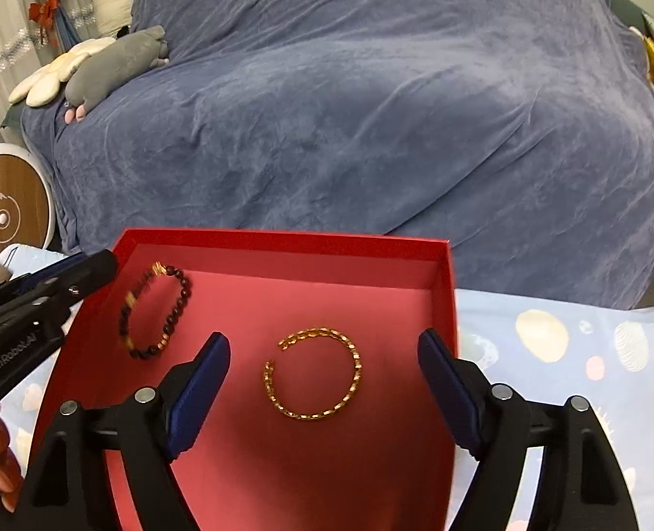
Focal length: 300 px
- Which is the more faraway one, the covered sofa seen at (370, 108) or the tray seen at (283, 243)? Use a full sentence.
- Of the covered sofa seen at (370, 108) and the tray seen at (283, 243), the more distant from the viewpoint is the covered sofa.
- Work out how far the surface at (254, 80) is from the camera's viewpoint. Use a full sentence.
- Along the camera's viewing axis, the surface at (254, 80) is 20.2 inches out.
- Would you say the surface at (147, 188) or the surface at (468, 297) is farther from the camera? Use a full sentence.
- Given the surface at (147, 188) and the surface at (468, 297), the farther one from the lens is the surface at (147, 188).
- What distance separates the surface at (172, 74) from the camera? Use a full sentence.
- The surface at (172, 74) is at a depth of 25.4 inches.
- Depth to the surface at (260, 130), please. Use a full sentence.
- The image puts the surface at (260, 130) at a depth of 21.1 inches.
- What's the depth of the surface at (490, 52) in this frame? Use a full sentence.
- The surface at (490, 52) has a depth from the camera of 20.1 inches.
